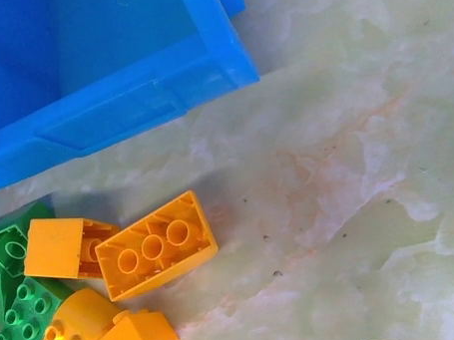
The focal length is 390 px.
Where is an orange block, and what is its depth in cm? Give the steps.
Pixel: (60, 247)
Endpoints: (69, 278), (73, 219)
Size in pixels = sqrt((73 - 69)^2 + (278 - 219)^2) = 59 px
True size ≈ 3.1 cm
Depth = focal length * true size / size in pixels = 390 * 3.1 / 59 = 20.5 cm
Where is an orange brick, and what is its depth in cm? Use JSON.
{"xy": [157, 245], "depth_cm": 20.3}
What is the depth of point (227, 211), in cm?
20.8
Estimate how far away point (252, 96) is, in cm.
21.4
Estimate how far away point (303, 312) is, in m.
0.18
